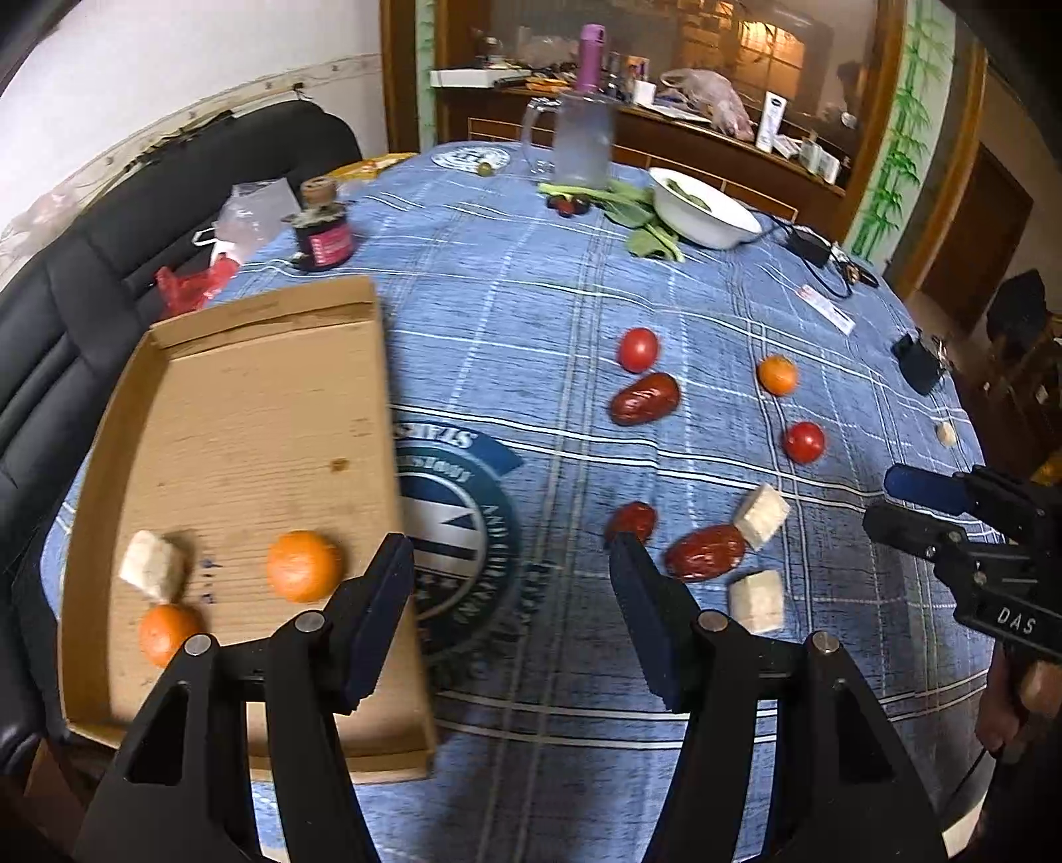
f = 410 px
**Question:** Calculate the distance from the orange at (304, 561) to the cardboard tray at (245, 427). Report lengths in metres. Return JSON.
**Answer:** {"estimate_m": 0.122}

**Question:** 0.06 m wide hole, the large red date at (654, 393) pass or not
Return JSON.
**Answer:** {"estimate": true}

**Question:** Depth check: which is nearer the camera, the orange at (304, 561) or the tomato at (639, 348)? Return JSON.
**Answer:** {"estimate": "orange"}

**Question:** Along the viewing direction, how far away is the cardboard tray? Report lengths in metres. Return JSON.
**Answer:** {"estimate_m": 0.224}

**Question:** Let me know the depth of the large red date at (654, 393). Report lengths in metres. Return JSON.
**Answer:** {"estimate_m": 0.236}

